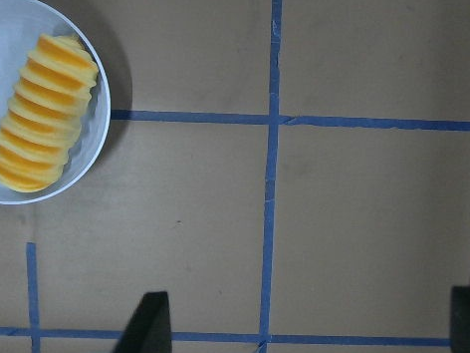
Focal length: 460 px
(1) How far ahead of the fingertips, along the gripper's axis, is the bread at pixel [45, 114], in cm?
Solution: 26.6 cm
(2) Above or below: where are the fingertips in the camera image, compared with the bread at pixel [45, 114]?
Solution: Below
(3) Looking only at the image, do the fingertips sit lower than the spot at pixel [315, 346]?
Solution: No
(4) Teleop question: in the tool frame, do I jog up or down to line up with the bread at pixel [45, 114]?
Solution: Up
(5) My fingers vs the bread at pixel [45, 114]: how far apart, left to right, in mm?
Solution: Left 219 mm
